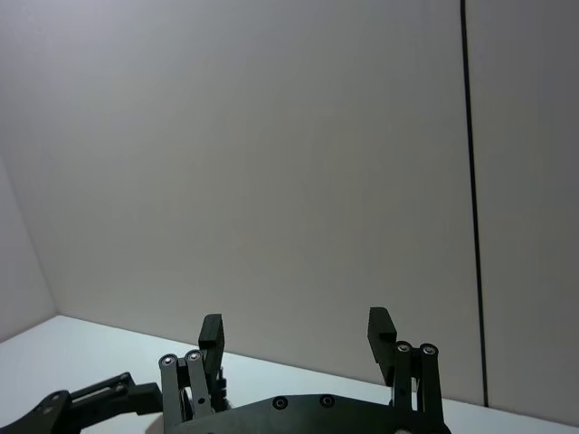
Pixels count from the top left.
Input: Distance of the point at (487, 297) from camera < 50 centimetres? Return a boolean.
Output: true
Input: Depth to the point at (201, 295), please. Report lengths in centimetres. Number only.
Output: 61.8
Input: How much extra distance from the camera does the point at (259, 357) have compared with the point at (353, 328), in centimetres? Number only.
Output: 10.8
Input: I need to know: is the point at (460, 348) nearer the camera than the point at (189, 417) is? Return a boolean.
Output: false
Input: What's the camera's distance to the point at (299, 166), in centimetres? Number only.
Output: 44.9
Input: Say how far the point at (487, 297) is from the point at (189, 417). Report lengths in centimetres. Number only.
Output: 35.7
